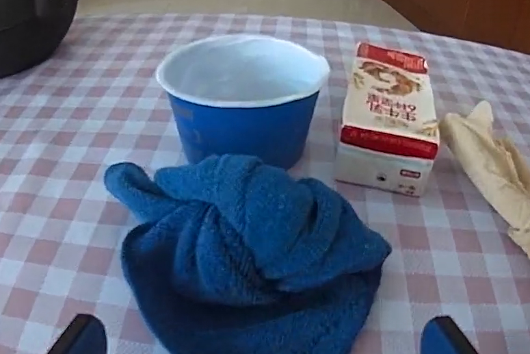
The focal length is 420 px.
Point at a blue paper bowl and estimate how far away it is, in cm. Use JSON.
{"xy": [262, 76], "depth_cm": 23.3}
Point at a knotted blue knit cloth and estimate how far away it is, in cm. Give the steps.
Position in the image: (254, 270)
Edges: (122, 246), (359, 331)
Size in the image = sqrt((359 - 122)^2 + (331 - 246)^2) = 252 px
Actual size ≈ 9.3 cm
Distance = focal length * actual size / size in the image = 420 * 9.3 / 252 = 15.5 cm
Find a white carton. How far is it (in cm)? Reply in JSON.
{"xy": [387, 147], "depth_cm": 19.5}
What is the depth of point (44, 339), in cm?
14.8
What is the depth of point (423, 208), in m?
0.206
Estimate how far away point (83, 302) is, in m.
0.163
